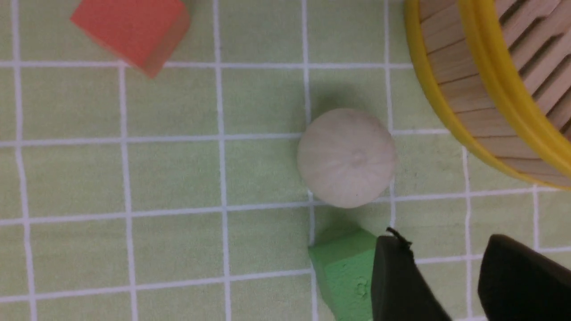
[request] Could you tell me whether the off-white bun would fit into a gap 0.09 m wide?
a) Yes b) No
[reply] a)
[request] Compute the depth of the green block in camera coordinates.
a) 0.068 m b) 0.040 m c) 0.116 m d) 0.198 m
[reply] d)
[request] In the actual world, the green block at pixel (341, 257) is how far from the off-white bun at pixel (345, 148)?
a) 0.034 m b) 0.053 m
[reply] b)
